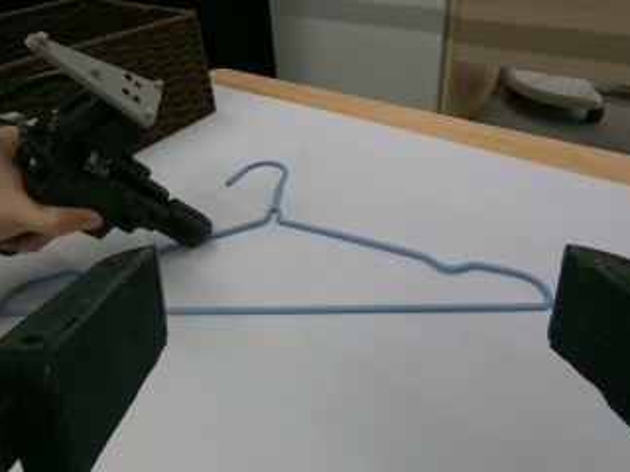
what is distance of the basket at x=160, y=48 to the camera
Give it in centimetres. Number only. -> 47
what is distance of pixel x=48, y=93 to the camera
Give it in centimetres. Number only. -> 40
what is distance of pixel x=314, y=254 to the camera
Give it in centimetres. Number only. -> 33
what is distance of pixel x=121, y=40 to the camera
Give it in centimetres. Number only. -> 43
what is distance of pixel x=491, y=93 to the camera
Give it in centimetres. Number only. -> 186
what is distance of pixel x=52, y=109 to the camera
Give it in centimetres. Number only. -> 40
